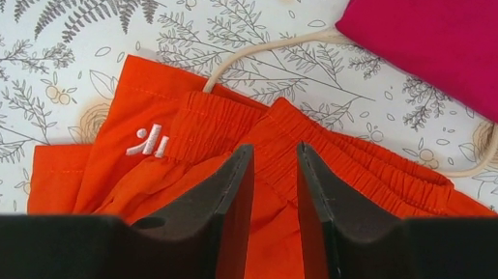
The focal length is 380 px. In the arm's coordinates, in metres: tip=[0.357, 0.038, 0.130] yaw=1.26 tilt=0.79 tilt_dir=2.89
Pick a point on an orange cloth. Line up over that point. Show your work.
Orange cloth: at (205, 125)
Where the gripper would land: (284, 122)
Gap right in the image: about -0.051 m
Gap up in the image: about -0.004 m
Image right, in the arm's axes = (cos(yaw), sin(yaw)) = (cos(1.26), sin(1.26)) = (0.306, 0.952)
Image up, in the arm's axes = (-sin(yaw), cos(yaw)) = (-0.952, 0.306)
Move = gap right * image right + gap up * image up = -0.051 * (0.306, 0.952) + (-0.004) * (-0.952, 0.306) = (-0.012, -0.050) m
Target = tip + move = (0.357, 0.038) + (-0.012, -0.050) = (0.345, -0.012) m
Distance to move = sqrt((-0.012)^2 + (-0.050)^2) = 0.051 m
Lined up before moving (within 0.02 m)? 0.051 >= 0.02, so no
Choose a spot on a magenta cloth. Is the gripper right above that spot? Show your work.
Magenta cloth: at (474, 5)
Where the gripper would land: (284, 122)
Gap right in the image: about 0.114 m
Gap up in the image: about 0.072 m
Image right, in the arm's axes = (cos(yaw), sin(yaw)) = (cos(1.26), sin(1.26)) = (0.306, 0.952)
Image up, in the arm's axes = (-sin(yaw), cos(yaw)) = (-0.952, 0.306)
Move = gap right * image right + gap up * image up = 0.114 * (0.306, 0.952) + 0.072 * (-0.952, 0.306) = (-0.034, 0.131) m
Target = tip + move = (0.357, 0.038) + (-0.034, 0.131) = (0.323, 0.169) m
Distance to move = sqrt((-0.034)^2 + 0.131^2) = 0.135 m
Lined up (within 0.02 m)? 0.135 >= 0.02, so no
